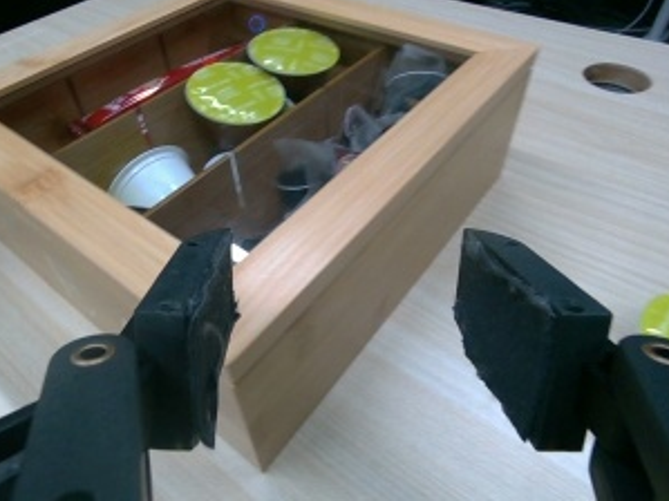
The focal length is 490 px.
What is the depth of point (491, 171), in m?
0.287
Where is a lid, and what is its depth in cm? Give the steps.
Position in the image: (291, 50)
Edges: (247, 51), (338, 51)
Size in pixels = 338 - 247 = 91 px
Actual size: about 5.4 cm
Distance = focal length * actual size / size in pixels = 490 * 5.4 / 91 = 29.1 cm
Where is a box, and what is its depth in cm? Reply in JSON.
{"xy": [341, 253], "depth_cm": 16.0}
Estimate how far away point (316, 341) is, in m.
0.177
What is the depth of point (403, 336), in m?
0.234
